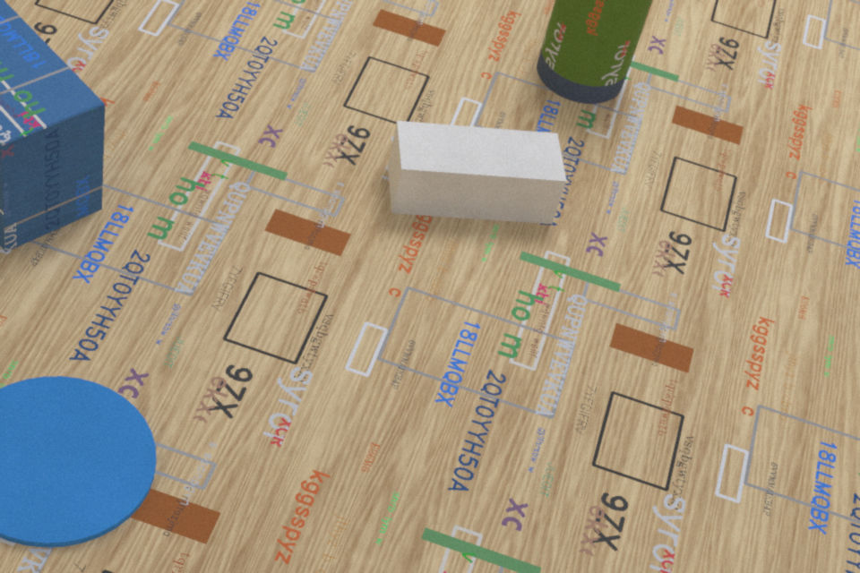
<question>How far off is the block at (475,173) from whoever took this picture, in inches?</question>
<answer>35.0 in</answer>
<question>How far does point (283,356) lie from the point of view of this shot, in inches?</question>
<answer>32.4 in</answer>
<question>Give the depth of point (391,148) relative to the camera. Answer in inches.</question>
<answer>36.2 in</answer>
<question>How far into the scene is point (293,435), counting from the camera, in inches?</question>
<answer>31.1 in</answer>
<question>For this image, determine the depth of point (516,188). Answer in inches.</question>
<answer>35.4 in</answer>
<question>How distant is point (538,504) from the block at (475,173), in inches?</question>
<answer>8.0 in</answer>
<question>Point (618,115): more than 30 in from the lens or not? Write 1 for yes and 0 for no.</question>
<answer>1</answer>
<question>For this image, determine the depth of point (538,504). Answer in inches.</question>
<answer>31.0 in</answer>
